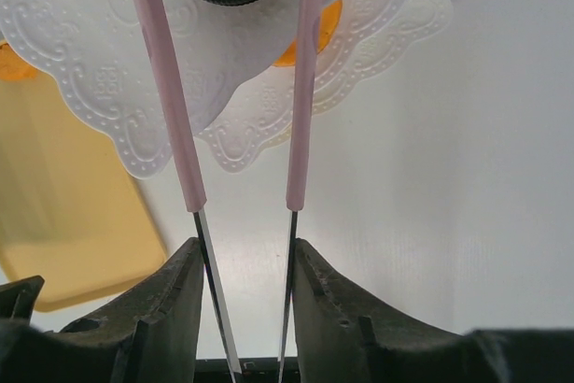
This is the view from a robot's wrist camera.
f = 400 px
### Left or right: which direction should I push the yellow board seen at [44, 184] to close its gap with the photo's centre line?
Right.

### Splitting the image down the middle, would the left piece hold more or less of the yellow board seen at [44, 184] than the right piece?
More.

